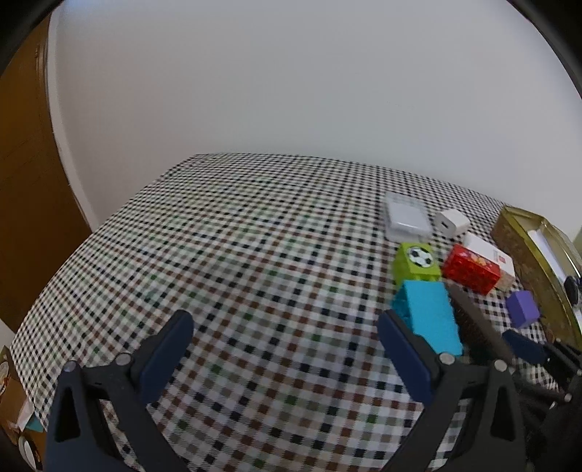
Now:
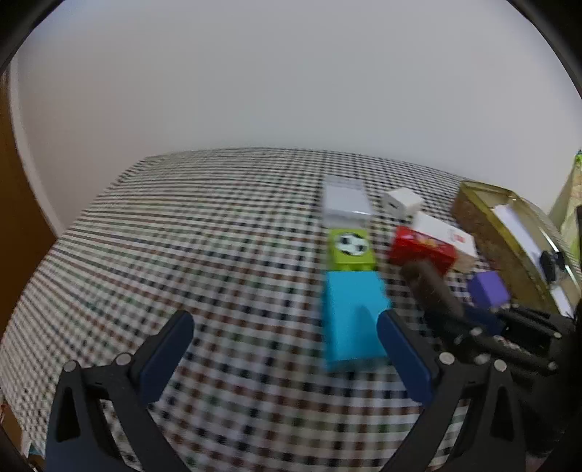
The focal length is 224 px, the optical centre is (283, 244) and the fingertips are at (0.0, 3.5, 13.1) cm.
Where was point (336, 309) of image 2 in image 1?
[414, 315]
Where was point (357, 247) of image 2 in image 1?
[425, 260]
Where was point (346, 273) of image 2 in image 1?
[418, 282]
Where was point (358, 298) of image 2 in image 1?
[430, 305]
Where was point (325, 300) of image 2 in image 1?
[399, 306]
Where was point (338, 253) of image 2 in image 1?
[411, 263]
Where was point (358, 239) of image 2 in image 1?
[425, 253]
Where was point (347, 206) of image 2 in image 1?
[408, 222]
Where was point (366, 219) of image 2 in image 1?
[423, 236]
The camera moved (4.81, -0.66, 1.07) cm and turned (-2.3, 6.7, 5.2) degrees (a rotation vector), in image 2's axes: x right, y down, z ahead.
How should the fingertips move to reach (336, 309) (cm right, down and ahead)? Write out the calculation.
In image 1: (414, 315)
Lens distortion: too large to triangulate
Estimated depth ~ 14.0 cm
Right of the camera ~ 3.5 cm
Down from the camera ~ 4.3 cm
From the fingertips = (right, down, depth) - fingertips = (3.5, 4.3, 14.0) - (0.0, 3.5, 13.1) = (3.5, 0.8, 0.9) cm
Is that point where the fingertips would close? maybe
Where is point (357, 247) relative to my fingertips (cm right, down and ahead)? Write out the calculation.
In image 1: (425, 260)
Lens distortion: too large to triangulate
Estimated depth ~ 18.3 cm
Right of the camera ~ 6.3 cm
Down from the camera ~ 0.2 cm
From the fingertips = (right, down, depth) - fingertips = (6.3, 0.2, 18.3) - (0.0, 3.5, 13.1) = (6.3, -3.3, 5.2) cm
Is that point where the fingertips would close? no
